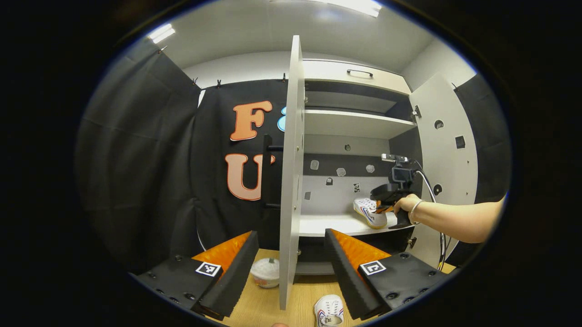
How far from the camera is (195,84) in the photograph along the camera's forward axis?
886mm

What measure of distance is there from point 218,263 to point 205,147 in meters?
1.007

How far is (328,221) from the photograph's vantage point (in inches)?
22.62

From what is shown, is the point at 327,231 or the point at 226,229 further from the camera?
the point at 226,229

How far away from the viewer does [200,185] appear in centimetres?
82.4

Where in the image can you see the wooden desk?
[299, 295]

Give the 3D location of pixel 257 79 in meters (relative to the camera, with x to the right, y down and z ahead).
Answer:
(-0.301, -0.866, 1.058)

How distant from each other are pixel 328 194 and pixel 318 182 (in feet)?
0.306

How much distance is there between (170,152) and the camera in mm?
653

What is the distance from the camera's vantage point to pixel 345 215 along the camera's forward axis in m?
0.673

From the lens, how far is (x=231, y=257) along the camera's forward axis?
0.091 m

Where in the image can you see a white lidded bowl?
(265,271)

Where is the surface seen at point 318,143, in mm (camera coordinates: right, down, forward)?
(147, -132, 759)

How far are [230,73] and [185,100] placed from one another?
640 mm

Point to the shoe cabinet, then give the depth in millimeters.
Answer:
(359, 123), 558 millimeters

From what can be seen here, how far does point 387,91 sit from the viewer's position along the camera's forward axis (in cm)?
48.6

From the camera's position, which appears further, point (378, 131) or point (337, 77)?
point (378, 131)

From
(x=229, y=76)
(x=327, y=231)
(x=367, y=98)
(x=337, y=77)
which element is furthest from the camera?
(x=229, y=76)

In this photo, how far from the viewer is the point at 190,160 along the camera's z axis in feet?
2.726

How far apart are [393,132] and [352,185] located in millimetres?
393
